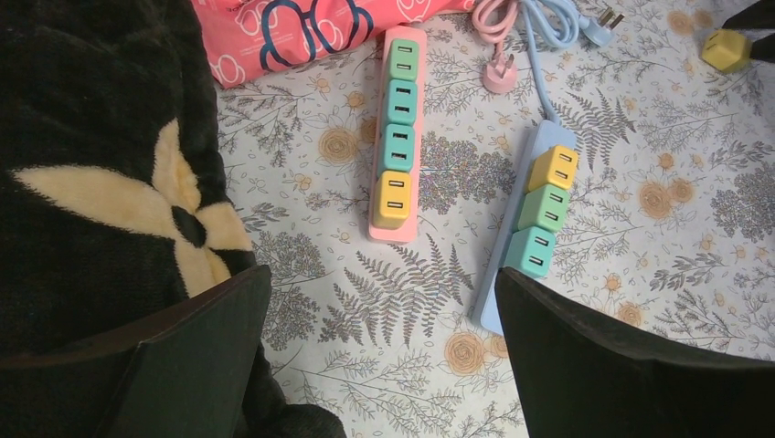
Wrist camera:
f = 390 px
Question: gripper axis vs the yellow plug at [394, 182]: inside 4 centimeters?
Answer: No.

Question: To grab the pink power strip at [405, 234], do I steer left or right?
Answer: right

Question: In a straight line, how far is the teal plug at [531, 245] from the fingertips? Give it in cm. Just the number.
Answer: 21.6

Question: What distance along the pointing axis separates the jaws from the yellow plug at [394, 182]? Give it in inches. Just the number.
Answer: 5.9

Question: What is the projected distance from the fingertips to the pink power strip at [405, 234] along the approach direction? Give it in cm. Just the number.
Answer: 14.2

